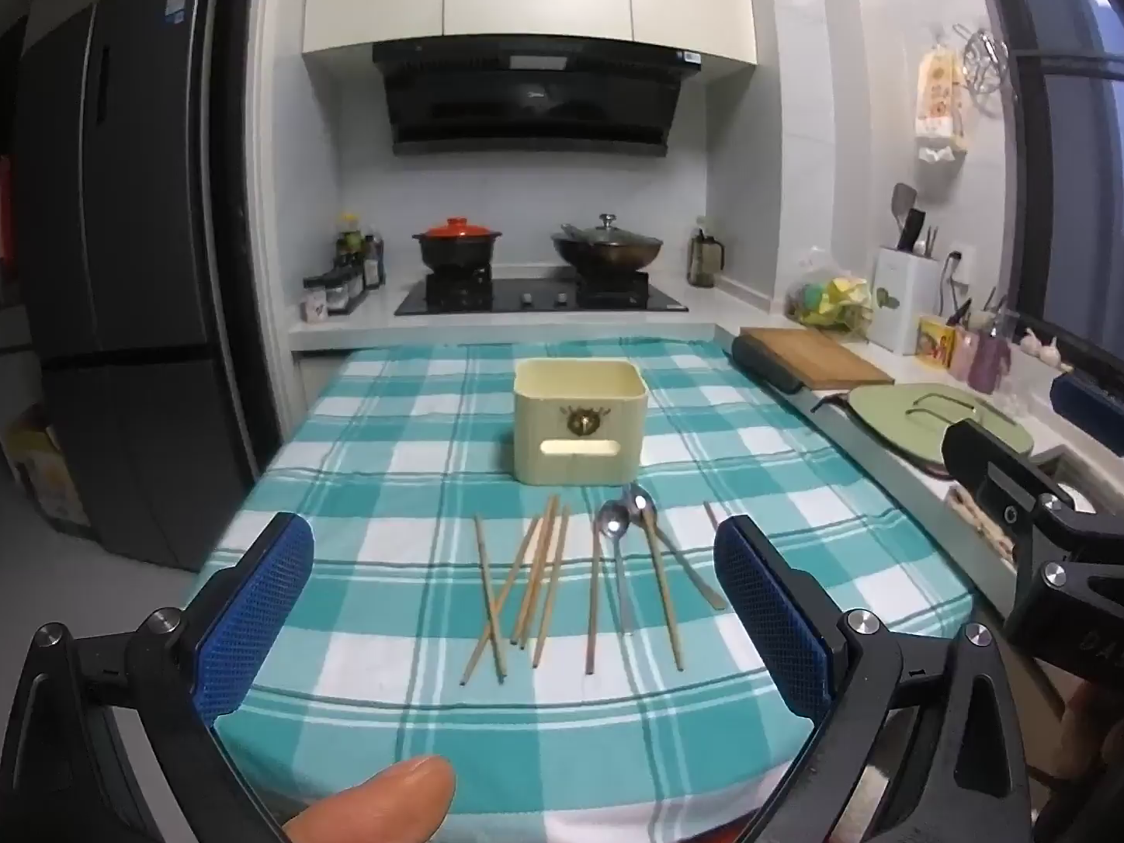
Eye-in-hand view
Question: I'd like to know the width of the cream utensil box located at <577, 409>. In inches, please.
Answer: Probably around 6.1 inches.

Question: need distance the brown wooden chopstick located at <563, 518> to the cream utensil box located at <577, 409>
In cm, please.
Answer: I'd say 12.6 centimetres.

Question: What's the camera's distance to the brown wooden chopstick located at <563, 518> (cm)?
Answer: Around 52.8 centimetres.

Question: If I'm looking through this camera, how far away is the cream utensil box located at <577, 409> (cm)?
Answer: Roughly 54.7 centimetres from the viewpoint.

